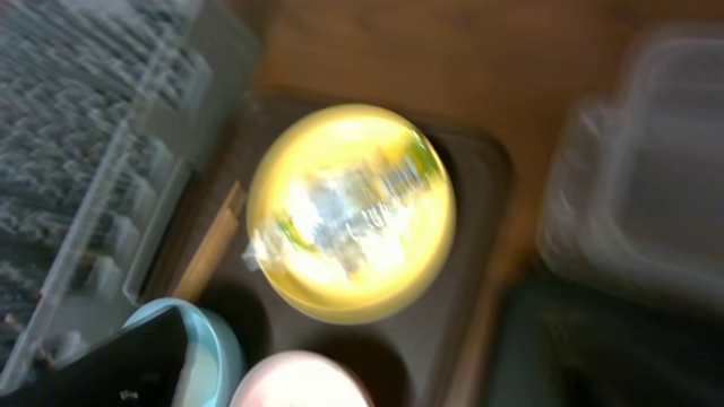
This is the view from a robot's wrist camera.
(1) So how far away from us is the point at (x=593, y=221) in this picture? Round it.
Solution: 22 centimeters
(2) So how far away from us is the point at (x=23, y=66) in this picture? Round it.
Solution: 50 centimeters
(3) So how far away from us is the point at (x=583, y=219) in this picture? Round it.
Solution: 28 centimeters
